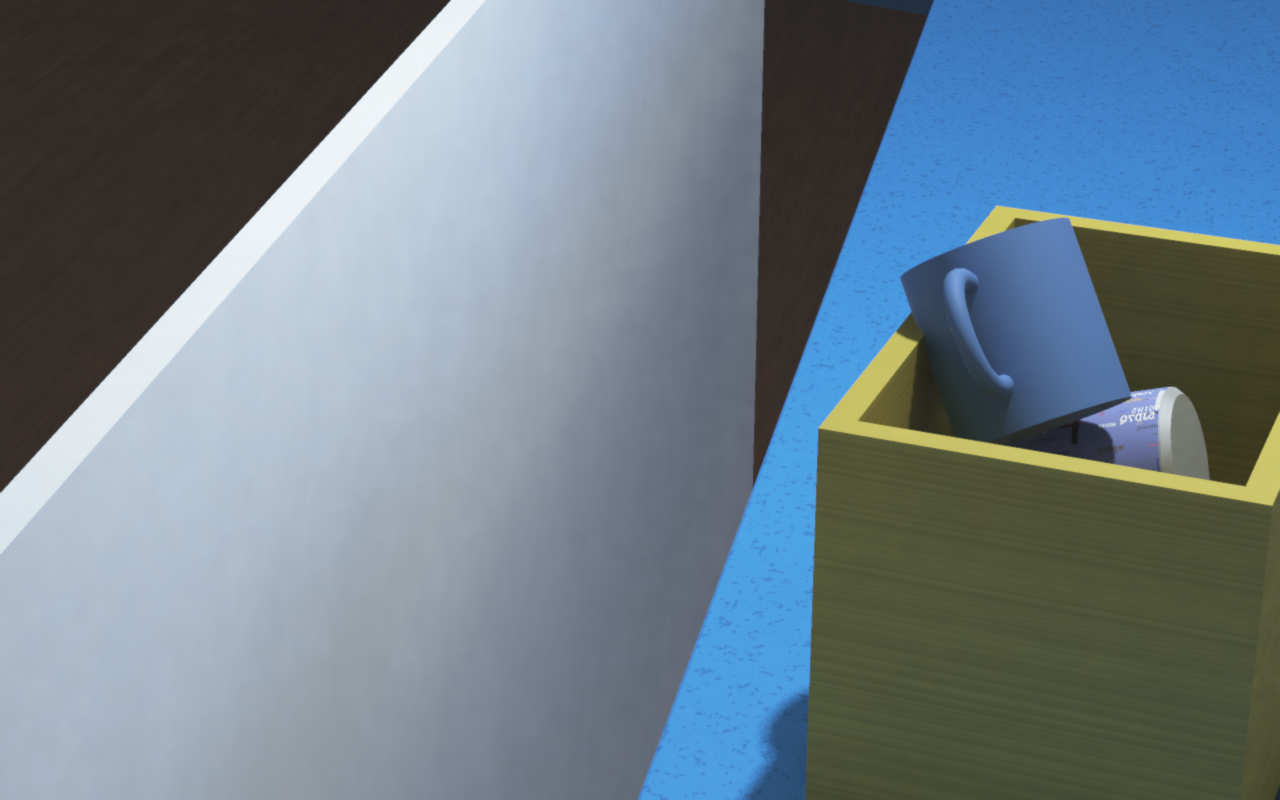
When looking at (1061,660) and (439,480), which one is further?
(439,480)

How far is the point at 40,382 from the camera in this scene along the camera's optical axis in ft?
12.75

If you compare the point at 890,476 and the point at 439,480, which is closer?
the point at 890,476

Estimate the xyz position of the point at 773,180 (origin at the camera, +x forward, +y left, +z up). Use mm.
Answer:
(4633, -221, 363)

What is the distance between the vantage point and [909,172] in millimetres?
2180

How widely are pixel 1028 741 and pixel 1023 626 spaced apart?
2.29 inches

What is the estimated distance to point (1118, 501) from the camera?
3.934 feet

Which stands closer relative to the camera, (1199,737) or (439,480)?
(1199,737)

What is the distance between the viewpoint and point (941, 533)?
1237 mm

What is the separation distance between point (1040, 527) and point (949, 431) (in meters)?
0.20

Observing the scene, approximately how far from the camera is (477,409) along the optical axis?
1.74 meters

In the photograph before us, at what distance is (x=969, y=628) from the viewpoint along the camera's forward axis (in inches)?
49.25

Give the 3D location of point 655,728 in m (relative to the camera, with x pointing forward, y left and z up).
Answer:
(2.520, -0.014, -0.295)

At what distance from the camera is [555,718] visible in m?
2.07

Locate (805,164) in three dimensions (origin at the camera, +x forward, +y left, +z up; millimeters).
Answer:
(4704, -278, 395)

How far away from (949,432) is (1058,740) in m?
0.21

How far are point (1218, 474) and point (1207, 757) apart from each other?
29.1 cm

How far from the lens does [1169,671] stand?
1222 mm

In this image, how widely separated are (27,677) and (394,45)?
4.30m

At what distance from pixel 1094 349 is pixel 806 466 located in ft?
1.36

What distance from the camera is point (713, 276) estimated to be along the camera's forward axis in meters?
2.62
